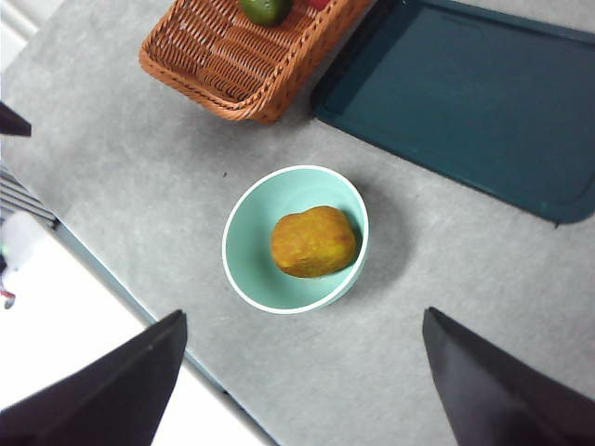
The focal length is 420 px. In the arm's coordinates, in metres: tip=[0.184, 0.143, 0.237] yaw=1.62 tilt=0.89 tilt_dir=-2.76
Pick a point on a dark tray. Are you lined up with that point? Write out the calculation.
Dark tray: at (476, 93)
Going straight down, the gripper lands at: (416, 386)
Offset right in the image ≈ 0.080 m
Offset up in the image ≈ 0.234 m
Image right, in the arm's axes = (cos(yaw), sin(yaw)) = (cos(1.62), sin(1.62)) = (-0.049, 0.999)
Image up, in the arm's axes = (-sin(yaw), cos(yaw)) = (-0.999, -0.049)
Move = offset right × image right + offset up × image up = 0.080 × (-0.049, 0.999) + 0.234 × (-0.999, -0.049) = (-0.238, 0.068) m
New position = tip + move = (0.184, 0.143) + (-0.238, 0.068) = (-0.054, 0.211) m
Distance to move = √((-0.238)² + 0.068²) = 0.248 m
Lined up (within 0.02 m)? 0.248 ≥ 0.02, so no
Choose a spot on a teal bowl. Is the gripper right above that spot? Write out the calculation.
Teal bowl: at (292, 190)
Going straight down, the gripper lands at: (416, 386)
Offset right in the image ≈ -0.079 m
Offset up in the image ≈ 0.153 m
Image right, in the arm's axes = (cos(yaw), sin(yaw)) = (cos(1.62), sin(1.62)) = (-0.049, 0.999)
Image up, in the arm's axes = (-sin(yaw), cos(yaw)) = (-0.999, -0.049)
Move = offset right × image right + offset up × image up = -0.079 × (-0.049, 0.999) + 0.153 × (-0.999, -0.049) = (-0.149, -0.086) m
New position = tip + move = (0.184, 0.143) + (-0.149, -0.086) = (0.035, 0.057) m
Distance to move = √((-0.149)² + (-0.086)²) = 0.172 m
Lined up (within 0.02 m)? 0.172 ≥ 0.02, so no
